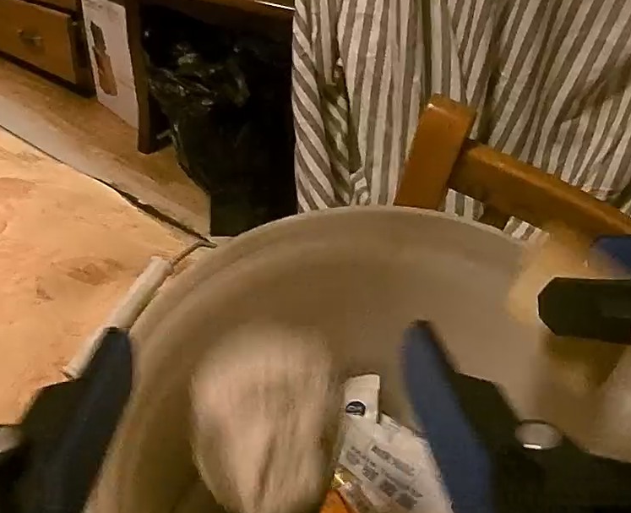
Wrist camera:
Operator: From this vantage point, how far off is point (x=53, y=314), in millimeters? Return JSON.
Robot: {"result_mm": 215}
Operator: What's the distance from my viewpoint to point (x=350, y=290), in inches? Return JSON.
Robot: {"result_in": 10.8}
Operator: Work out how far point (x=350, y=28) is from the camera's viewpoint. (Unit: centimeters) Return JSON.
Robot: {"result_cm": 61.7}
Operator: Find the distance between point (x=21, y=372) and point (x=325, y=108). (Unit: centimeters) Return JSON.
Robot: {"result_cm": 59.3}
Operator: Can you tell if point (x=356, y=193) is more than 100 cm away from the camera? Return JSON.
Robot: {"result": false}
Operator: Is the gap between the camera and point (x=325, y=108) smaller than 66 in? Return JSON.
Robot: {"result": true}
